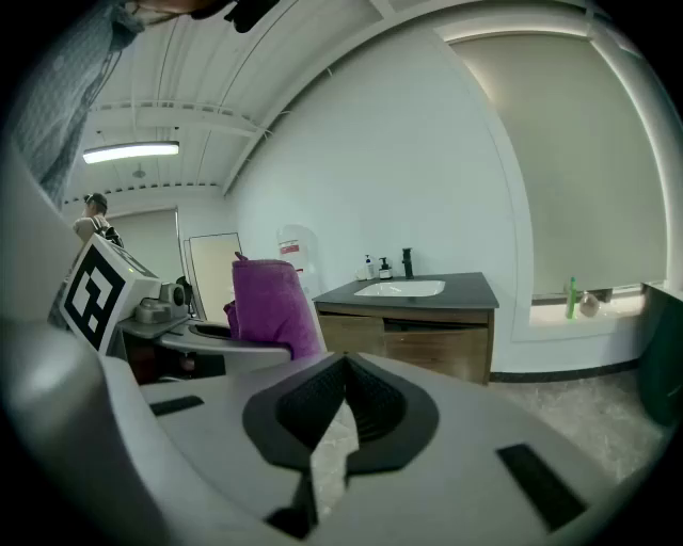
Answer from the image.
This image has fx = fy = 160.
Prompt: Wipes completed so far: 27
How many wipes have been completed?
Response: 27 wipes

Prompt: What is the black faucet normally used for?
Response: It is used to run water into the sink.

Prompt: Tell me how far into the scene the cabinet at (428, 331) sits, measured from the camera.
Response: 52.0 centimetres

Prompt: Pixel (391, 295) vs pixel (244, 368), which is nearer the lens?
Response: Pixel (244, 368)

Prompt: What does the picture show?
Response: A fisheye view over a gripper of a white-walled room with a sink on a wooden vanity, a purple cloth, a window with its blind down and a person in the background.

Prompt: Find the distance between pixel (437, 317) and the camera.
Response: 50.3 centimetres

